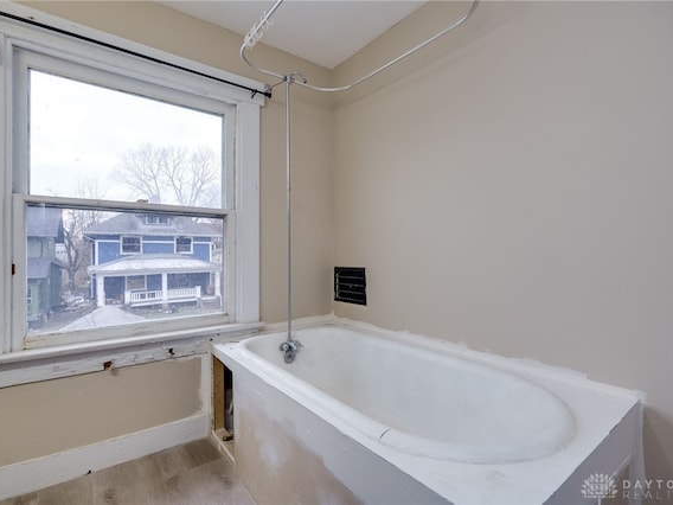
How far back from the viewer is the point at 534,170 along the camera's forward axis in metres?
1.31

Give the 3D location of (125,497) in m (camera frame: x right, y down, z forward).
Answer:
(-0.86, 1.00, 1.36)

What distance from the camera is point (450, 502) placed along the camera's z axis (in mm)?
624

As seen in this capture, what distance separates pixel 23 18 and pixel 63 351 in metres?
1.38

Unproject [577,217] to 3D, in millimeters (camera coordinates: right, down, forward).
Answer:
(868, -126, 1211)

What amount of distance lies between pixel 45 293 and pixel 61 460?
2.38 feet

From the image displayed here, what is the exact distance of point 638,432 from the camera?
1.08 m

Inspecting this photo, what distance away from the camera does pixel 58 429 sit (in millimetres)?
1445

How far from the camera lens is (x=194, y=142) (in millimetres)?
1862

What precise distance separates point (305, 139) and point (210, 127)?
59cm

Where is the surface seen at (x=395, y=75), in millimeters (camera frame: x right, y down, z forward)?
(326, -990, 1869)

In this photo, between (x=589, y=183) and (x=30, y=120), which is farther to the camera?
(x=30, y=120)

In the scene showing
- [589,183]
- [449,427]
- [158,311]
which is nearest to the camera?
[589,183]

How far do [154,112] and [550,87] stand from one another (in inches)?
72.2

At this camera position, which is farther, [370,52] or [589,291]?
[370,52]

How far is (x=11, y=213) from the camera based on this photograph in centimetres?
136

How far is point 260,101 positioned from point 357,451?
188 centimetres

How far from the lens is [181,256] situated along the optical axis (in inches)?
71.3

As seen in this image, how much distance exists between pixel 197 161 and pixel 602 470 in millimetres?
2063

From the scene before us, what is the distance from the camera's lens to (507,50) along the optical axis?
1390 mm

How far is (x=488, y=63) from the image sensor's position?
1.45 meters

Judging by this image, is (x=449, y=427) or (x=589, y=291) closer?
(x=589, y=291)

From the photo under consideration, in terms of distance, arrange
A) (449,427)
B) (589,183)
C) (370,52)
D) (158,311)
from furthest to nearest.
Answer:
1. (370,52)
2. (158,311)
3. (449,427)
4. (589,183)
